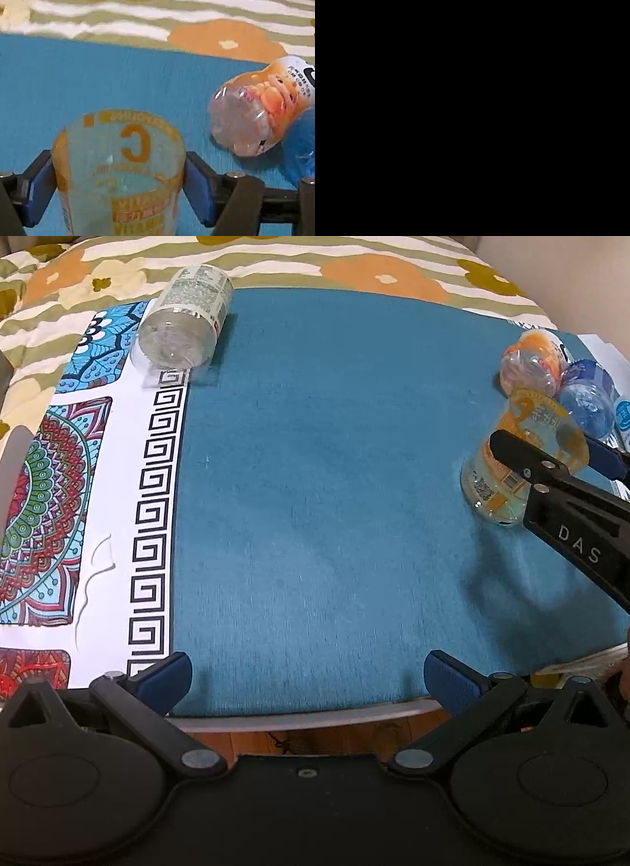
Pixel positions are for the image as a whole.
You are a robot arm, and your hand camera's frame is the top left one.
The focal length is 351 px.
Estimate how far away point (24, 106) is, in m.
0.330
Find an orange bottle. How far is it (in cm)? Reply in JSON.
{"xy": [261, 107], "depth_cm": 22.7}
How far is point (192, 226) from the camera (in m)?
0.197
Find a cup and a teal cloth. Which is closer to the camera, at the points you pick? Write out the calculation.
Cup: at (118, 191), depth ≈ 11.3 cm
Teal cloth: at (26, 107), depth ≈ 32.8 cm
Compare the depths: 11.3 < 32.8
Closer to the camera: cup
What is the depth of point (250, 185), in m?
0.088
